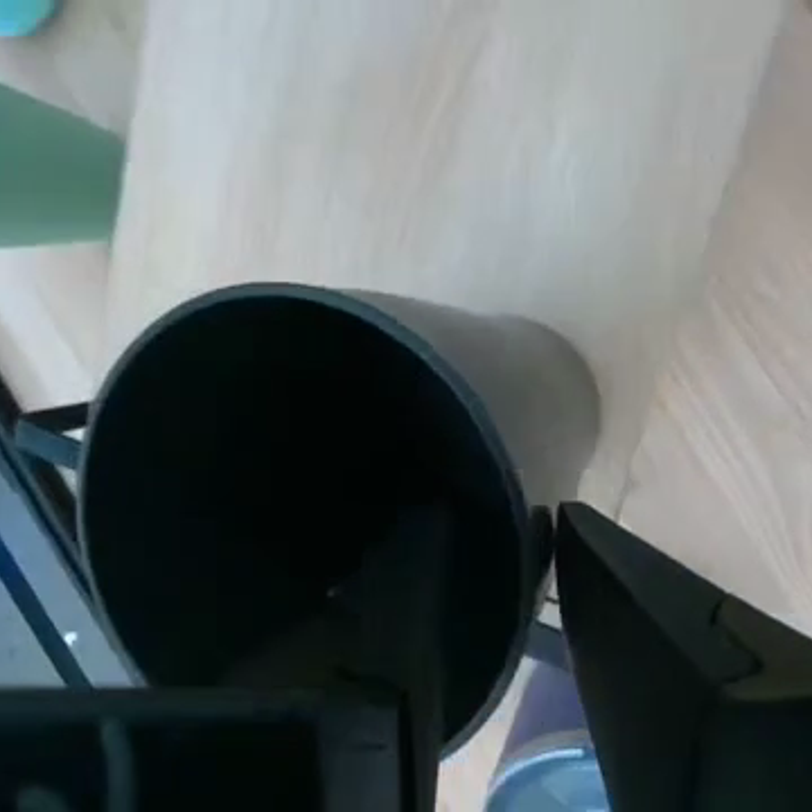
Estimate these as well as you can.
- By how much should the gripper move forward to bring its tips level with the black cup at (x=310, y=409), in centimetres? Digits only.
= 5
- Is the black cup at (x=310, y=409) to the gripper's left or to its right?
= left
